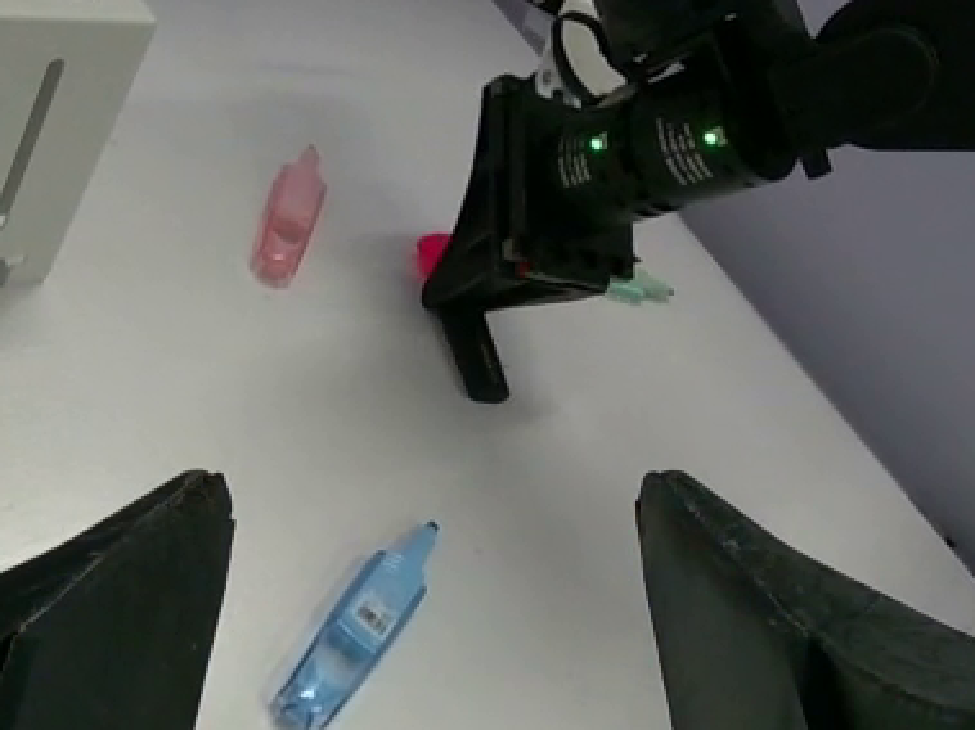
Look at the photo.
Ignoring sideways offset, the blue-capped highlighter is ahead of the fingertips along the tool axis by 0.09 meters.
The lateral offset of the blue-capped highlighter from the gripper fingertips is 0.03 meters to the left.
